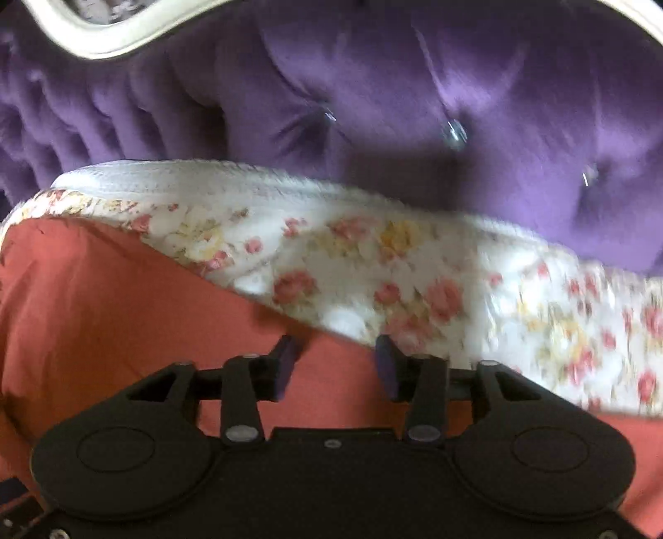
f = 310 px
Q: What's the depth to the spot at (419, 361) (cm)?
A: 9.2 centimeters.
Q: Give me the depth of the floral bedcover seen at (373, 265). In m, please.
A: 0.186 meters.
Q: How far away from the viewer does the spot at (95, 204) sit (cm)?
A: 27.1 centimeters.
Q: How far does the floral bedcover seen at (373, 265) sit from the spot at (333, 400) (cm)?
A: 8.3 centimeters.
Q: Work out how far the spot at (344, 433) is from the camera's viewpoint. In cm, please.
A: 5.9 centimeters.
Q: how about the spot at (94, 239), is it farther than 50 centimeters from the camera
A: No.
